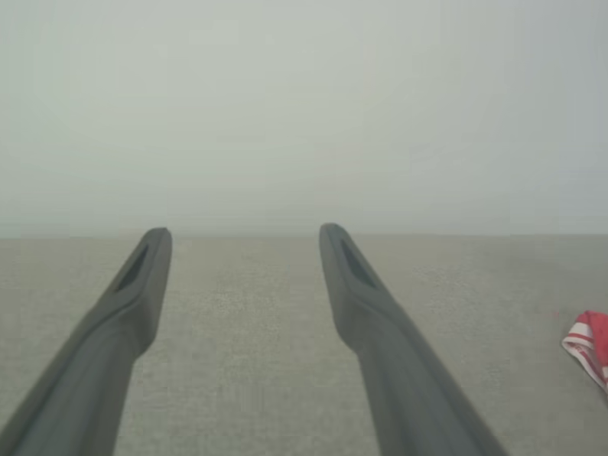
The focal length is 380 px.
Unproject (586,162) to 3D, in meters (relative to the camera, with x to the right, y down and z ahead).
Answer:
(0.496, -0.116, 0.696)

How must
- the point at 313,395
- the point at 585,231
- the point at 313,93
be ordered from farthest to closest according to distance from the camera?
the point at 585,231, the point at 313,93, the point at 313,395

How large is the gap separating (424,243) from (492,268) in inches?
2.92

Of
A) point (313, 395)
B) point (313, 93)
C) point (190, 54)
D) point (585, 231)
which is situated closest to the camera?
point (313, 395)

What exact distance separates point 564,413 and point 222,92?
18.39 inches

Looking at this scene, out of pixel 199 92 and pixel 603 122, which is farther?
pixel 603 122

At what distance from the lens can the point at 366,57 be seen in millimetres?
509

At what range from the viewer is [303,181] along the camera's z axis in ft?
1.894

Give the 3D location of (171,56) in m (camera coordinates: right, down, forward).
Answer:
(-0.167, -0.218, 0.448)

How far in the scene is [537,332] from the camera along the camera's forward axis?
0.331 metres

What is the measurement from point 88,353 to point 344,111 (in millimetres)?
521

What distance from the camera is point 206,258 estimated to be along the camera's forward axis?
372mm

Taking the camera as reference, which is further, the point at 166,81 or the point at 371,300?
the point at 166,81

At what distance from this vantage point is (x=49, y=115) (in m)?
0.446

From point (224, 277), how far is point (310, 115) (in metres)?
0.288

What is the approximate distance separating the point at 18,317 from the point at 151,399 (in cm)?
13.5

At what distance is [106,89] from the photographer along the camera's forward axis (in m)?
0.448

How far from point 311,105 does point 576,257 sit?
374mm

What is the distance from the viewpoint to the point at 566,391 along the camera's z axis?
10.93 inches

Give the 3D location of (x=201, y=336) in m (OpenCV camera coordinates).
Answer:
(-0.076, 0.079, 0.274)

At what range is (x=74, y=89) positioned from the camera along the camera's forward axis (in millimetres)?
439

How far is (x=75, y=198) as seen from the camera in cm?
50.7

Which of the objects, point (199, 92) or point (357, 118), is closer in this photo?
point (199, 92)
